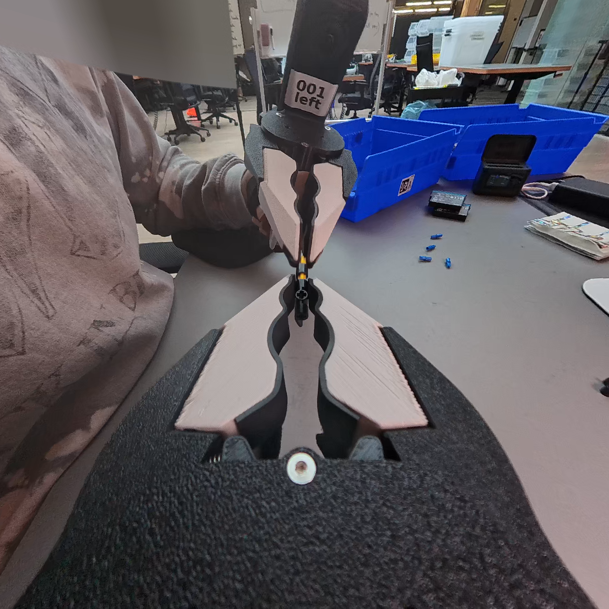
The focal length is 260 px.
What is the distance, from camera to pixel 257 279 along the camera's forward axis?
333mm

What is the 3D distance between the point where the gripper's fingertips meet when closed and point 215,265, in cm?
24.2

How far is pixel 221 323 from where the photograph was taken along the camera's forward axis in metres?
0.277

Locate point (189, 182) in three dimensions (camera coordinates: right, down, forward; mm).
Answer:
(-157, -167, 350)

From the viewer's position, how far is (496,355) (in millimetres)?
234

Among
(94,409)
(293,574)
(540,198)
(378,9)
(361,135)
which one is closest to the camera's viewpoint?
(293,574)

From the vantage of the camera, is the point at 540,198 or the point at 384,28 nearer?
the point at 540,198

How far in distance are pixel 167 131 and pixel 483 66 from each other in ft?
14.938

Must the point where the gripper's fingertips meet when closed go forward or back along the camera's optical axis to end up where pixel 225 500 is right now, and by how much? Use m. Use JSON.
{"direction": "back", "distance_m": 0.105}

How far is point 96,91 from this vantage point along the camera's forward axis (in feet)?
0.830

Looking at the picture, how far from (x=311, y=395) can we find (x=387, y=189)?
0.373 meters

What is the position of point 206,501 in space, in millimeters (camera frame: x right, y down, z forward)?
(-18, 36, 47)

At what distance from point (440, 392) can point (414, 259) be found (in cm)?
31.2

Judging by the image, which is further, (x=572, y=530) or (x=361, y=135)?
(x=361, y=135)

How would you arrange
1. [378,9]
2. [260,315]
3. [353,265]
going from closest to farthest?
1. [260,315]
2. [353,265]
3. [378,9]

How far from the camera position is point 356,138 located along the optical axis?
0.584 m

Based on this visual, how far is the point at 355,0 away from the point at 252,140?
0.101 m

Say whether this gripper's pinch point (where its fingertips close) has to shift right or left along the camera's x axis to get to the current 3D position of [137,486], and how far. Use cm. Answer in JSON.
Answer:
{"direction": "left", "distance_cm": 3.4}

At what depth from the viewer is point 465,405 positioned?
6.9cm

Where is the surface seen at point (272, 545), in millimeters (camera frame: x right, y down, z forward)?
(-5, 40, 42)

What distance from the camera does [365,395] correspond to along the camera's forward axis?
0.071 meters

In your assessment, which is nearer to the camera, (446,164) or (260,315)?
(260,315)

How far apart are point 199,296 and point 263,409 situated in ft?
0.895

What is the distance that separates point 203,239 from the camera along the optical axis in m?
0.383

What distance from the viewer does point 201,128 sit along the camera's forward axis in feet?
13.953

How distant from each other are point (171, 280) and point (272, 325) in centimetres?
28.6

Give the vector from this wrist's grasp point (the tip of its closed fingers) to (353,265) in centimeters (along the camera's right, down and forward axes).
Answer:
(6.6, -3.9, 19.4)
